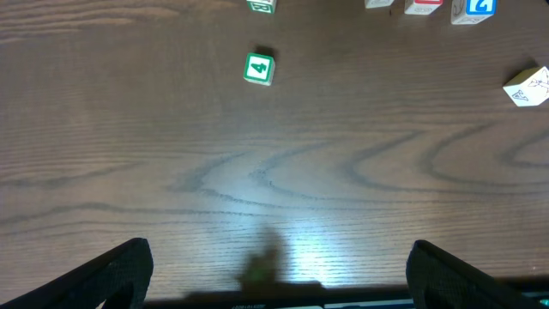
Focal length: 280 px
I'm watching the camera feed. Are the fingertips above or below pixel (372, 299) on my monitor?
Above.
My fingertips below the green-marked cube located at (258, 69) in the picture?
Yes.
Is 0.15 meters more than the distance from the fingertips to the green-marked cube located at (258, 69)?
No.
